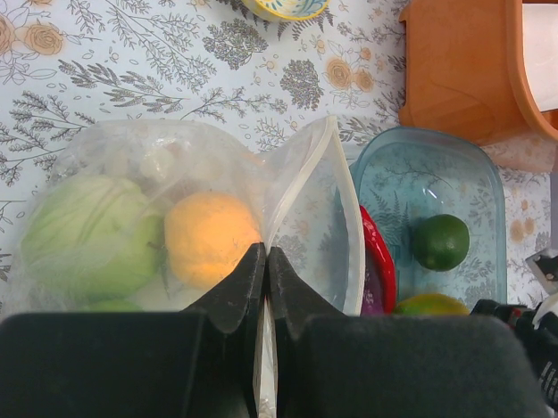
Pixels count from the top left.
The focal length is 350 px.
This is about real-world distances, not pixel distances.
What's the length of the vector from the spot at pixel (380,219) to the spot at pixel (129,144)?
Roughly 31.7 cm.
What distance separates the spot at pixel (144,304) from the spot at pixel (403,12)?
Roughly 50.7 cm.
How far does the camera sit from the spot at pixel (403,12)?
Roughly 49.7 cm.
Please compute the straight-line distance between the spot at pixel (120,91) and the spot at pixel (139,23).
Roughly 7.2 cm.
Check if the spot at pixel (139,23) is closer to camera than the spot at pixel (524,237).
Yep.
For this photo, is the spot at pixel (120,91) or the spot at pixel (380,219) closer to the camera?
The spot at pixel (120,91).
